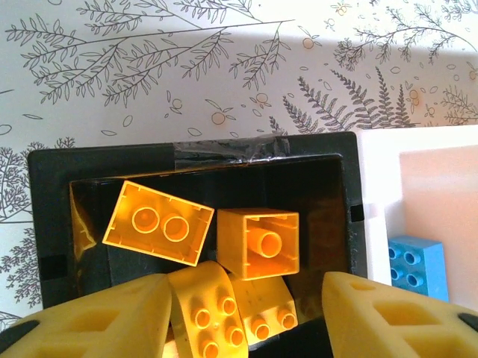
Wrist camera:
Cropping away the half of the image without the orange-yellow lego at pixel [154, 223], which half would be kept, right or left? Answer: left
Because of the orange-yellow lego at pixel [154, 223], which side of the frame is the safe lane, left or right? Answer: right
